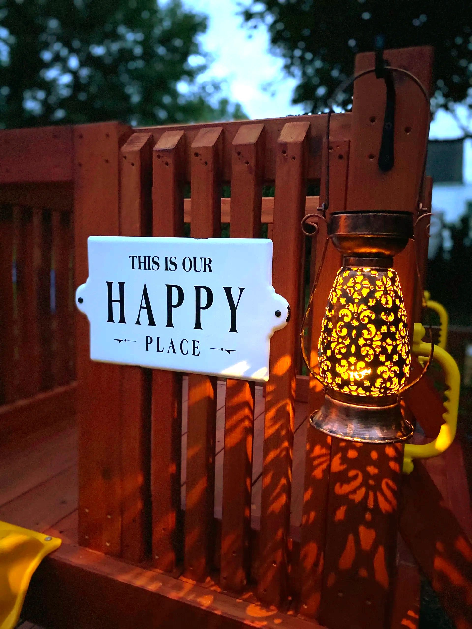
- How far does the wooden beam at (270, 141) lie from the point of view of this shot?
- 86.9 centimeters
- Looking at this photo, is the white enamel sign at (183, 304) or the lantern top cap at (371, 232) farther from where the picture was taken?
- the white enamel sign
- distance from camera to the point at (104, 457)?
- 100.7 centimeters
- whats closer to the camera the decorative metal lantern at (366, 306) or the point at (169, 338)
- the decorative metal lantern at (366, 306)
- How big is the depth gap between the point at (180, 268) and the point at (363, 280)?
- 19.8 centimeters
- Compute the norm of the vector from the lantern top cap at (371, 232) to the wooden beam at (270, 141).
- 23.6 centimeters
